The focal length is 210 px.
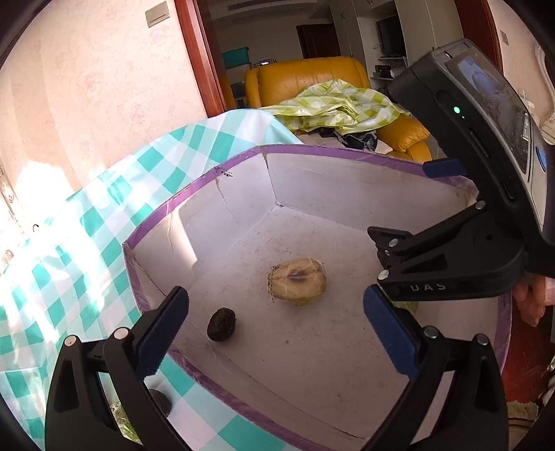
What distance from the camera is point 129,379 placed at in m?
0.040

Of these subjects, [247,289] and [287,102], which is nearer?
[247,289]

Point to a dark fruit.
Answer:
[160,401]

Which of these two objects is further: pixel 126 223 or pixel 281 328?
pixel 126 223

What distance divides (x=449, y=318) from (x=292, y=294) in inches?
7.14

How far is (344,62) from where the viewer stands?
1046 millimetres

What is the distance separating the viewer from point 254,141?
343mm

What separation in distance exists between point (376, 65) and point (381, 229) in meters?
3.207

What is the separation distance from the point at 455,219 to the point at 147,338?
0.158m

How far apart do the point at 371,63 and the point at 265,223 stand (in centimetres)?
311.6

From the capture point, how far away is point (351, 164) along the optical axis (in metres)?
0.246

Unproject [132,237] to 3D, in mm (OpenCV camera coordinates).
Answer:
(-154, 10, 192)

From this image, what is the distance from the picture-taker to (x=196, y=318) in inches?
9.23

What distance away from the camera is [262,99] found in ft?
3.861

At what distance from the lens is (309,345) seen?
7.42 inches

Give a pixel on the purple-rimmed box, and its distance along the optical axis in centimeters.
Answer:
[194,194], 25.9 centimeters

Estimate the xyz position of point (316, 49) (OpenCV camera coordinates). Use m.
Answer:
(0.823, -3.671, 3.202)

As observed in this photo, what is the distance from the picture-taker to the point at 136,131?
2.107 ft

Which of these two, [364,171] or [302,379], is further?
[364,171]

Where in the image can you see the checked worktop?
(52, 284)
